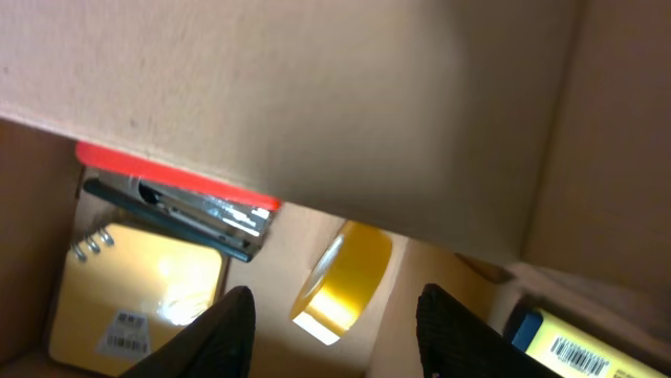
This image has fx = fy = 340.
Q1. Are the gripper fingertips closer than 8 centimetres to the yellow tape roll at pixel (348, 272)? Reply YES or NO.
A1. YES

